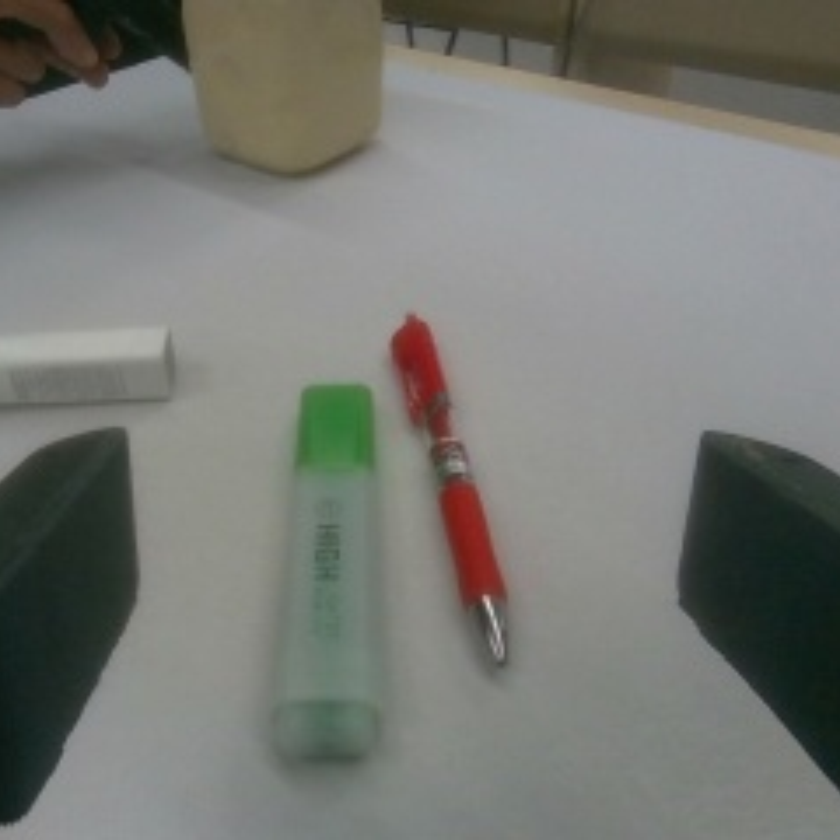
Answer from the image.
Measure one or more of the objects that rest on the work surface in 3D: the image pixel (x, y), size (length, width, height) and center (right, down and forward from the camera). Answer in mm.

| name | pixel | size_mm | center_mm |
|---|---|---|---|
| green highlighter | [327, 666] | [116, 23, 16] | [-23, 33, 204] |

